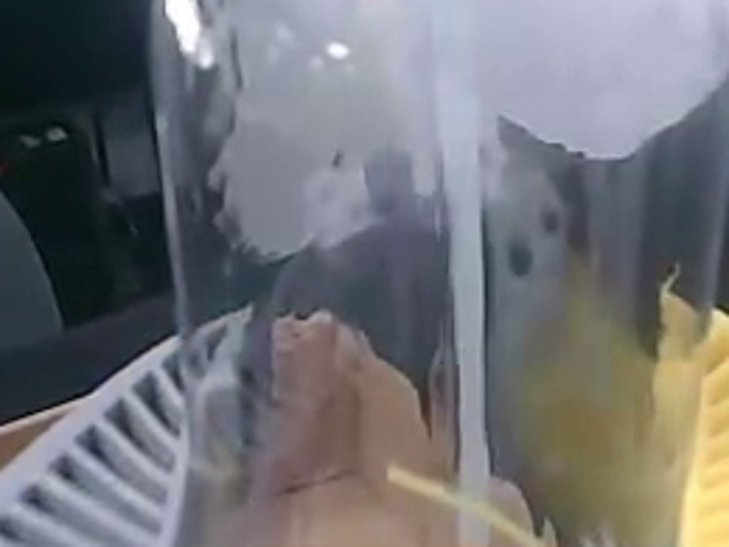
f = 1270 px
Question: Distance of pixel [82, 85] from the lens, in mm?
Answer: Around 1682 mm.

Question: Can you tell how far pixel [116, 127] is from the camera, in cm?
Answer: Around 166.1 cm.

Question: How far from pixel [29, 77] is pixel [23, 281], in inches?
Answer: Around 37.7 in.

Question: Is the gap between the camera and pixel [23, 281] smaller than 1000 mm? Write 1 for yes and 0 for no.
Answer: 1

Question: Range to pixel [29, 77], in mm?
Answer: Around 1665 mm.

